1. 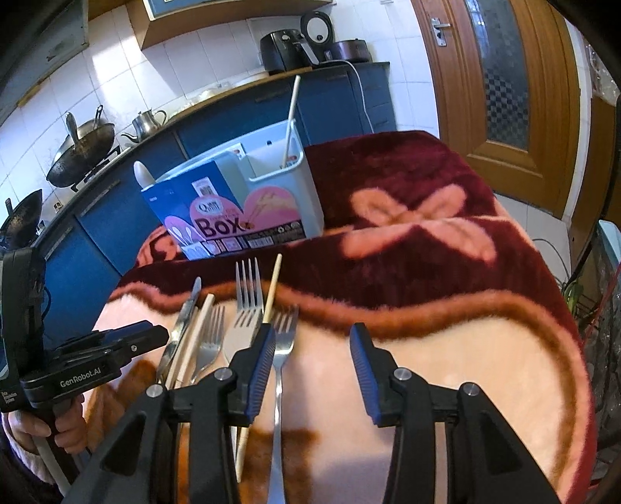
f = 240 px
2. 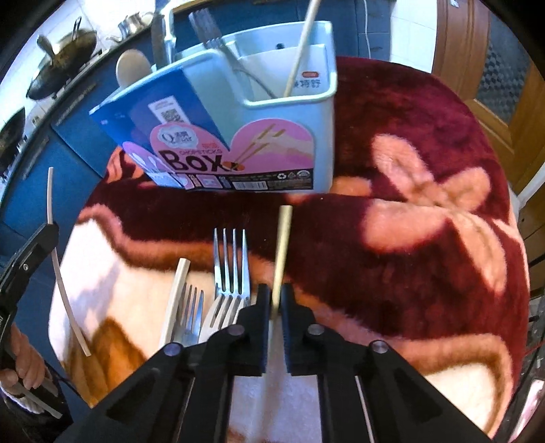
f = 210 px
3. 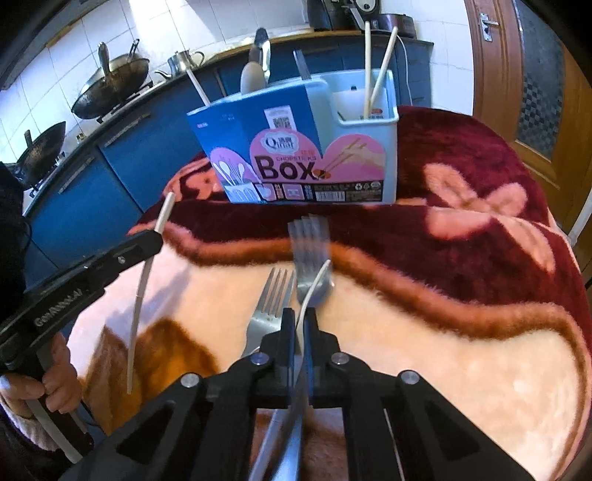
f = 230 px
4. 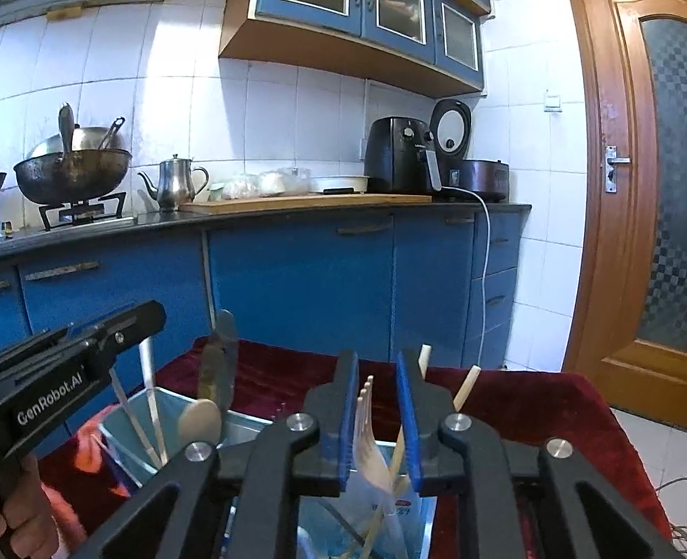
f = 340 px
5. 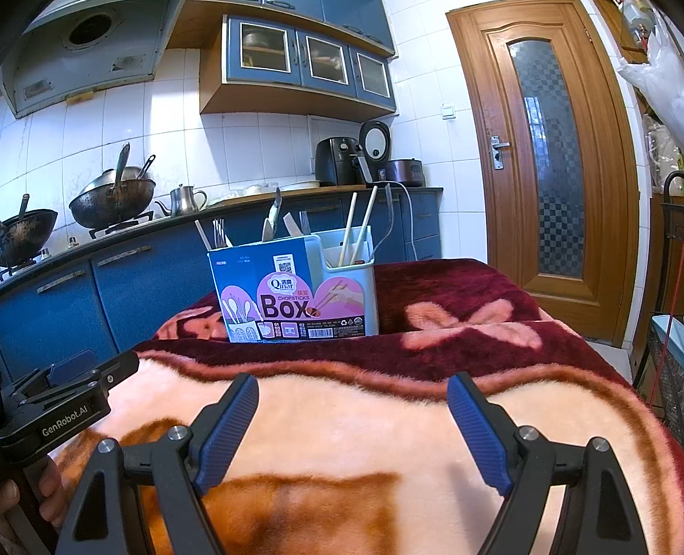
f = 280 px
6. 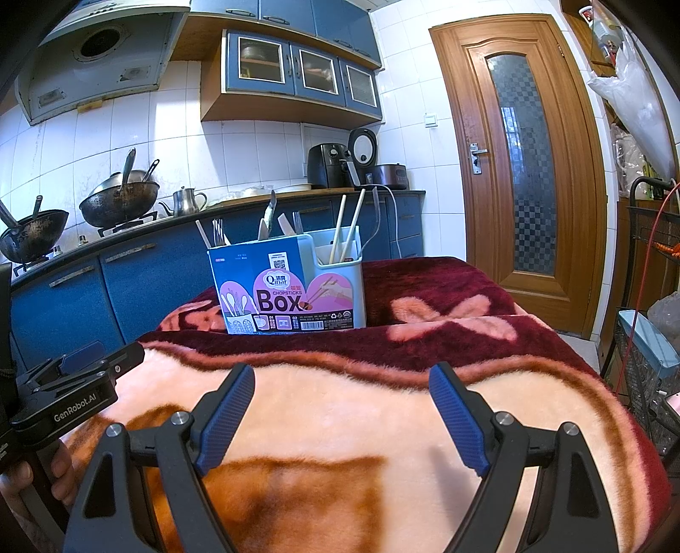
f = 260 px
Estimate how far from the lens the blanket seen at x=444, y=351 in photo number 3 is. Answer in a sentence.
That's 10.2 centimetres.
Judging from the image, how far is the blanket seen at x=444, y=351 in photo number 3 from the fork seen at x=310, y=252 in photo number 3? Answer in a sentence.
My estimate is 11.2 centimetres.
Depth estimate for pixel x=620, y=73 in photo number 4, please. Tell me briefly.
Somewhere near 74.1 centimetres.
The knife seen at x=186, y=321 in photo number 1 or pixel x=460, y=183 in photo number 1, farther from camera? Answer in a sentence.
My answer is pixel x=460, y=183 in photo number 1.
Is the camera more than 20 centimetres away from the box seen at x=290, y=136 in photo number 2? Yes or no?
No.
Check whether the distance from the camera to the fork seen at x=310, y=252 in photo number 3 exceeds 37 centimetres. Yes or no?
No.
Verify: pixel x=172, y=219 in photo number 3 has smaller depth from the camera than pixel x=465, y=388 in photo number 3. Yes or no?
No.
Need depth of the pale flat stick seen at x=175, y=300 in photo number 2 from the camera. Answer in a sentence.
Its depth is about 13.3 centimetres.
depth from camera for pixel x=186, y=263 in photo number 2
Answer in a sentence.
It's roughly 14.2 centimetres from the lens.
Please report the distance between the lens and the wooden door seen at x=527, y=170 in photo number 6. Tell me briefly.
Estimated at 98.7 centimetres.
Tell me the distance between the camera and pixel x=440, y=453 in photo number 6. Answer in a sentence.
That's 12.3 centimetres.
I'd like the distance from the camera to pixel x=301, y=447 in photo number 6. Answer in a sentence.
It's about 14.3 centimetres away.
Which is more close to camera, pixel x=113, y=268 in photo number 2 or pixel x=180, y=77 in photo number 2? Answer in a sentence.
The nearer one is pixel x=180, y=77 in photo number 2.
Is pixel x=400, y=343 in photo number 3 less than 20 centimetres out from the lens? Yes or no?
Yes.
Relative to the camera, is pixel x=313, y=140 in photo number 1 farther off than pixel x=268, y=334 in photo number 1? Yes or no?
Yes.
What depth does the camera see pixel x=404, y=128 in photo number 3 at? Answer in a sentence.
The depth is 27.6 centimetres.
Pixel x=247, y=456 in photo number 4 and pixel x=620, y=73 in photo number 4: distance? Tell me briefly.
Around 147.3 centimetres, point to point.
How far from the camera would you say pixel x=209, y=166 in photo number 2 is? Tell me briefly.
Close to 13.7 centimetres.
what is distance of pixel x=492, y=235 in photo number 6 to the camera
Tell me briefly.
125.3 centimetres.
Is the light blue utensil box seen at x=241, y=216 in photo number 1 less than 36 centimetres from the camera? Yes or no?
Yes.
